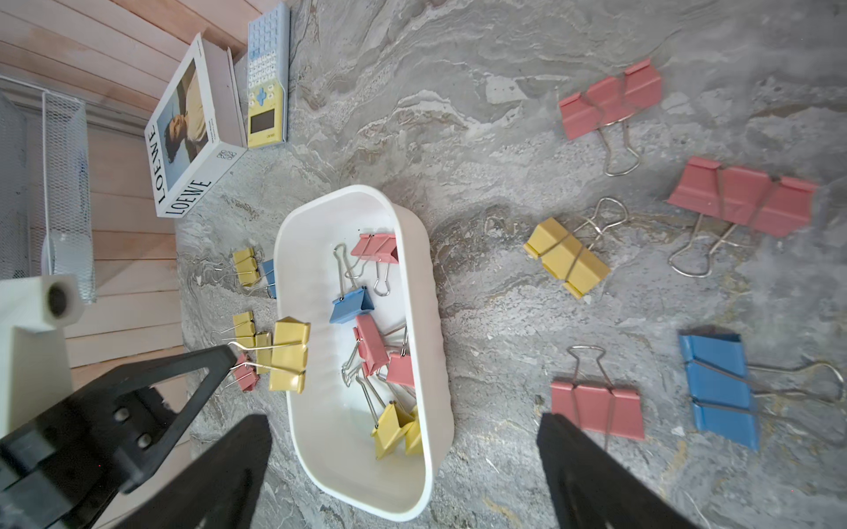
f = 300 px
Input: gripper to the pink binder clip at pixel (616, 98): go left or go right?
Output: Right.
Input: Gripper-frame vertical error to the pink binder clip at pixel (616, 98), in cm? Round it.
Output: 9 cm up.
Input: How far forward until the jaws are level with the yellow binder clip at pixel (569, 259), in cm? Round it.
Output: About 11 cm.
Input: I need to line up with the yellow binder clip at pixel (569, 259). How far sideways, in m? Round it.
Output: 0.11 m right.
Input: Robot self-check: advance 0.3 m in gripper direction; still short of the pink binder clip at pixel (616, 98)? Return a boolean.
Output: False
